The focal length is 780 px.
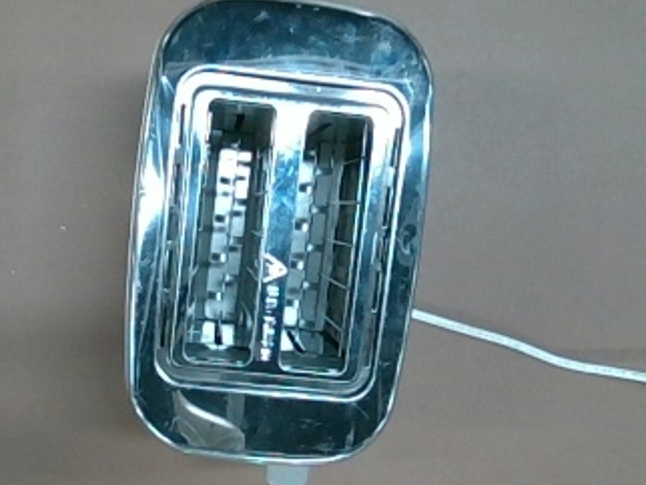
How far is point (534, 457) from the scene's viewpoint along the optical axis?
2.041ft

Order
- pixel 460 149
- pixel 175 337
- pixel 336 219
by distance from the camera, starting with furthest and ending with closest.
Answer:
pixel 460 149 → pixel 336 219 → pixel 175 337

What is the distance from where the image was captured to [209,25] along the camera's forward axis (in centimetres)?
40.2

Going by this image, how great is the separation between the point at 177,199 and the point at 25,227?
213 millimetres

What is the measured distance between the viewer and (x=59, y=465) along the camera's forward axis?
574 millimetres

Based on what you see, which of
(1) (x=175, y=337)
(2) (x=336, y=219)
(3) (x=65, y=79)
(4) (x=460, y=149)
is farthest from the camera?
(4) (x=460, y=149)

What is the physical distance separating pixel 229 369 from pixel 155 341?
0.043 m

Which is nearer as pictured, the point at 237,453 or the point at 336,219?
the point at 237,453

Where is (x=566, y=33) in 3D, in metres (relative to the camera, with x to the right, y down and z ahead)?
(0.179, -0.154, 0.612)

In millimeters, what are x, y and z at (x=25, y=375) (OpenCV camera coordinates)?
(-228, 101, 569)

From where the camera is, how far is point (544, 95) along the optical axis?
61.2 centimetres

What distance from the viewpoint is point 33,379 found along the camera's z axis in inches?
22.43

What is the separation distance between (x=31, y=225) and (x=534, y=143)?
383 millimetres

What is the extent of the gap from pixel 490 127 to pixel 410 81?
20.8 centimetres

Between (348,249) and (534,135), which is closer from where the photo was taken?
(348,249)

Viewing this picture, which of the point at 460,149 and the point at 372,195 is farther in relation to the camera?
the point at 460,149

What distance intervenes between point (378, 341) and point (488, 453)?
24.3 cm

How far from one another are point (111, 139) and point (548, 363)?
377mm

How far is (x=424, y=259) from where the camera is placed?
604 millimetres

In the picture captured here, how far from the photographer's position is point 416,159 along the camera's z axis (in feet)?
1.388

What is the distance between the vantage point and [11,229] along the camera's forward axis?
0.564 meters

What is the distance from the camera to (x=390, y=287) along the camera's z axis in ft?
1.399

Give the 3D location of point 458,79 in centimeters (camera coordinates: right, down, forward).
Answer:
(9.9, -12.0, 60.3)
